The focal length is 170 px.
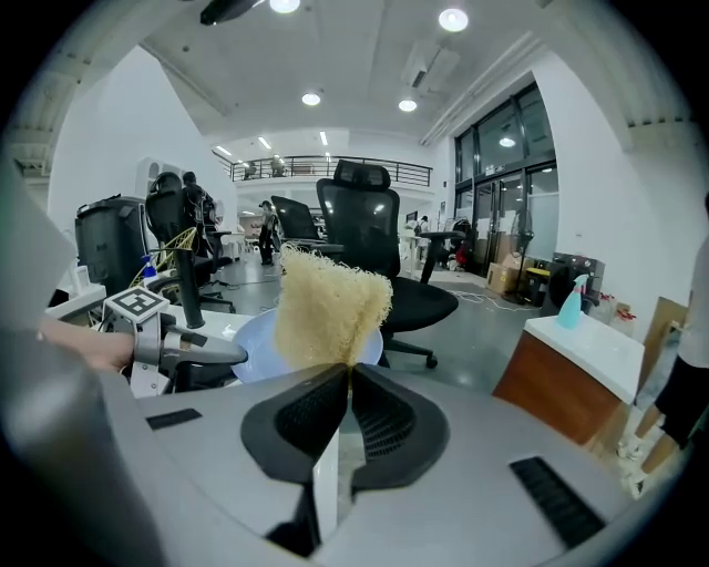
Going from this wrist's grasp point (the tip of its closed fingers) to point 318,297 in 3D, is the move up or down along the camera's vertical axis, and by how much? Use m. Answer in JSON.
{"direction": "up", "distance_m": 0.043}

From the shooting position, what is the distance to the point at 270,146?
460.2 cm

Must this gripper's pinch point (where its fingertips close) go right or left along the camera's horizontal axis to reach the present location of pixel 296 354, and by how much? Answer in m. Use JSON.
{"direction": "left", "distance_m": 0.036}

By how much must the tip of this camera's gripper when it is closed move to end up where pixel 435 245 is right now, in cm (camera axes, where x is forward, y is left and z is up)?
(69.9, -43.9, 24.3)

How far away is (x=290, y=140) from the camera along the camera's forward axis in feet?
14.969

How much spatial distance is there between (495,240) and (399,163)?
391.8cm

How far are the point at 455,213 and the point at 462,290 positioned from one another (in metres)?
3.288

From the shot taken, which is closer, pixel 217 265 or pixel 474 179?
pixel 217 265

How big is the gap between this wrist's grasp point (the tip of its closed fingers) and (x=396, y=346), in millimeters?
830

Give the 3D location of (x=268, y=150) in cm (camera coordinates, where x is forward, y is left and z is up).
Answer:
(464.0, 296.2, 466.4)

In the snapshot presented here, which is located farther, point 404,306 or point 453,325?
point 453,325

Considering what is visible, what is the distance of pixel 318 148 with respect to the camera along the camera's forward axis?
15.682 ft

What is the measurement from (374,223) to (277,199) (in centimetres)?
74.0

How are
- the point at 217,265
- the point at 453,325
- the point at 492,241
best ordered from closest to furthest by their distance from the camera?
1. the point at 217,265
2. the point at 453,325
3. the point at 492,241

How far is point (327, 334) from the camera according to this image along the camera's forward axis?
10.9 centimetres

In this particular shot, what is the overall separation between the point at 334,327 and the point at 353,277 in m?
0.035

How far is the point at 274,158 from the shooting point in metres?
4.786

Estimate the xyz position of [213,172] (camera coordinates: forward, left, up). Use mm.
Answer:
(2525, 2927, 2310)

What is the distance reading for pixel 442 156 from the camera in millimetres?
4185

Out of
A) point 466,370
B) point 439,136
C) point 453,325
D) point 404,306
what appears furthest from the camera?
point 439,136

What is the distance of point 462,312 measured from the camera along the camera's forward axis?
5.416 feet

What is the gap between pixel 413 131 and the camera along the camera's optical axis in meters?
4.235

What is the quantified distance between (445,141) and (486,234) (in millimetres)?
3294

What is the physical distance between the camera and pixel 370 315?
0.338ft

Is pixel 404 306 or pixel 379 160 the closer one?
pixel 404 306

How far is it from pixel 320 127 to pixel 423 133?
3.449 meters

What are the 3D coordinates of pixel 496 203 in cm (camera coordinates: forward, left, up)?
(291.3, -329.3, 180.1)
